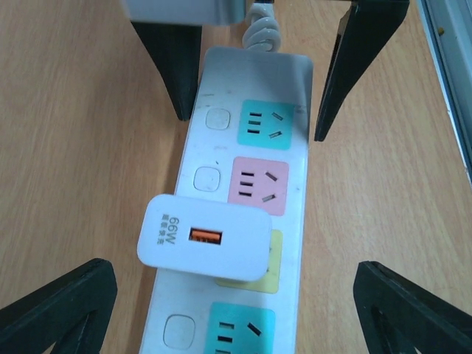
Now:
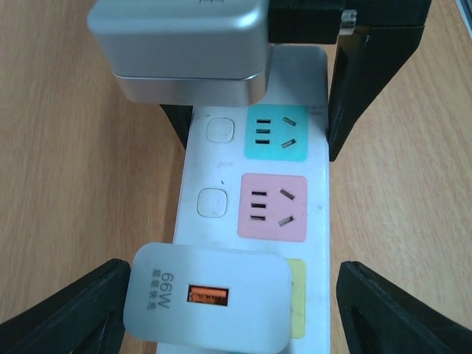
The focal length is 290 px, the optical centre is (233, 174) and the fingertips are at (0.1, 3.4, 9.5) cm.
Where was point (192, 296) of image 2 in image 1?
[192, 237]
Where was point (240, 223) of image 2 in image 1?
[230, 197]
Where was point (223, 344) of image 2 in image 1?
[215, 271]
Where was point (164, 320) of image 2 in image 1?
[170, 252]
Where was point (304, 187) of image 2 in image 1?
[286, 171]
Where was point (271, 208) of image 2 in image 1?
[256, 187]
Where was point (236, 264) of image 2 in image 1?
[229, 214]
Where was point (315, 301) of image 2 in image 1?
[288, 264]
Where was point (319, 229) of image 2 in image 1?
[296, 206]
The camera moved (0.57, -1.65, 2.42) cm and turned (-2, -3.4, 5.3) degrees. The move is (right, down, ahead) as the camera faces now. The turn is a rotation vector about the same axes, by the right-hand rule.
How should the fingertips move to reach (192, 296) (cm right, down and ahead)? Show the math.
Same point in image 1: (192, 237)
Lens distortion: small
With the camera's turn undone = (192, 237) rotated by (2, 3.4, -5.3) degrees = (215, 229)
Parallax in y = 229 − 296 = -67 px
Pixels from centre = 229 − 174 = 55 px
Depth = (focal length × move down − pixels from centre × move ahead) ÷ parallax = (290 × (-1.65) − 55 × 2.42) ÷ (-67) = (-478.5 − 133.1) ÷ (-67) = -611.6 ÷ (-67) = 9.1 cm
Right of the camera = (x − centre x) × depth ÷ focal length = (192 − 233) × 9.1 ÷ 290 = -1.3 cm
Down from the camera = (y − centre y) × depth ÷ focal length = (296 − 174) × 9.1 ÷ 290 = 3.8 cm
From the fingertips = (right, down, depth) − fingertips = (-1.3, 3.8, 9.1) − (0.1, 3.4, 9.5) = (-1.4, 0.4, -0.4) cm
Between the fingers? yes
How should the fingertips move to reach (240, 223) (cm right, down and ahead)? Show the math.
Same point in image 1: (230, 197)
Lens distortion: small
With the camera's turn undone = (230, 197) rotated by (2, 3.4, -5.3) degrees = (249, 186)
Parallax in y = 186 − 223 = -37 px
Pixels from centre = 186 − 174 = 12 px
Depth = (focal length × move down − pixels from centre × move ahead) ÷ parallax = (290 × (-1.65) − 12 × 2.42) ÷ (-37) = (-478.5 − 29.04) ÷ (-37) = -507.54 ÷ (-37) = 13.7 cm
Right of the camera = (x − centre x) × depth ÷ focal length = (240 − 233) × 13.7 ÷ 290 = 0.3 cm
Down from the camera = (y − centre y) × depth ÷ focal length = (223 − 174) × 13.7 ÷ 290 = 2.3 cm
From the fingertips = (right, down, depth) − fingertips = (0.3, 2.3, 13.7) − (0.1, 3.4, 9.5) = (0.2, -1.1, 4.2) cm
Between the fingers? no
